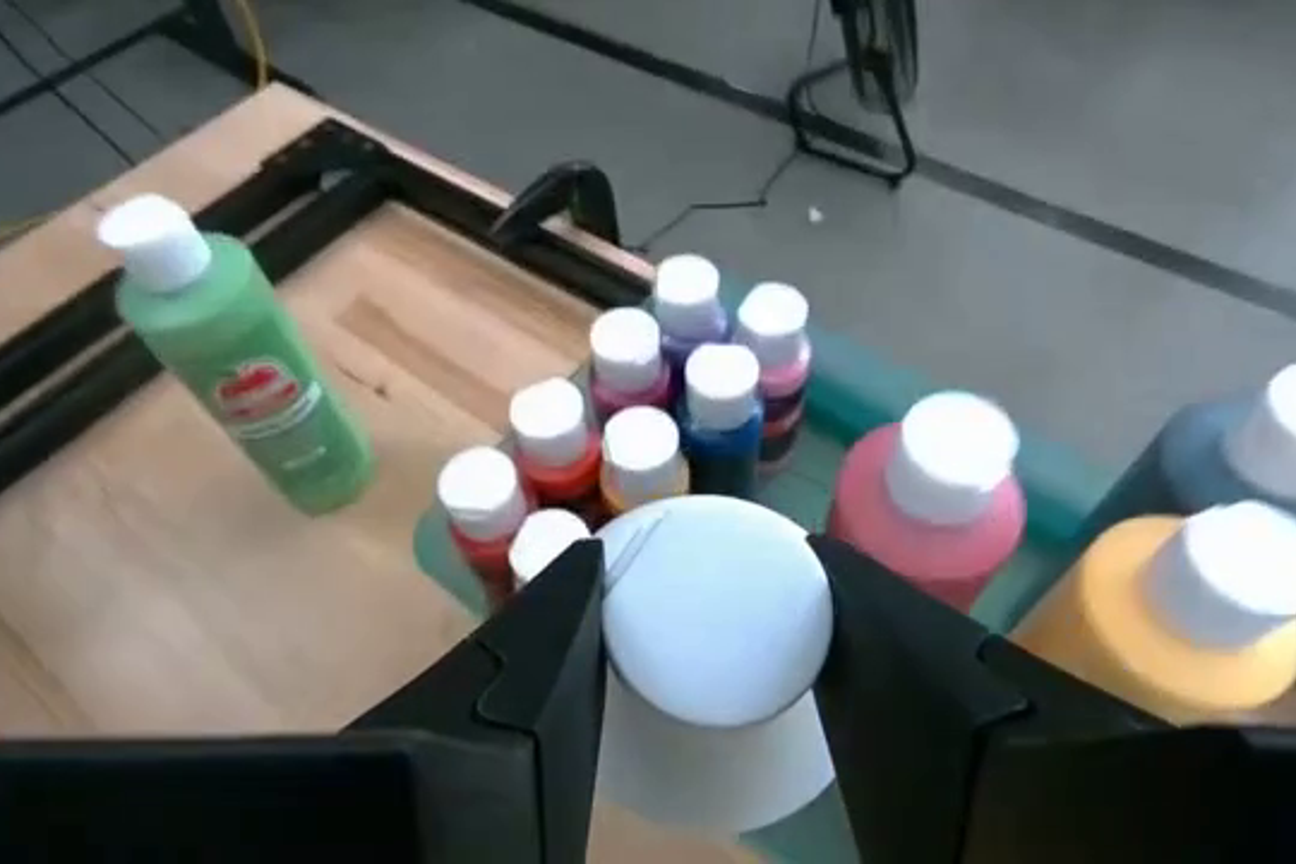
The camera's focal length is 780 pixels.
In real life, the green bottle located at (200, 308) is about 0.16 m long.
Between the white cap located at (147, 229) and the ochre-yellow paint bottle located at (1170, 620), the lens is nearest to the ochre-yellow paint bottle.
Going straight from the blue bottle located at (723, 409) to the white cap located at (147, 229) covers 0.21 m.
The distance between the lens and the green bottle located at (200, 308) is 0.27 m.
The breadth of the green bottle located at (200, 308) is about 0.04 m.
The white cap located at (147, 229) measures 0.03 m across.
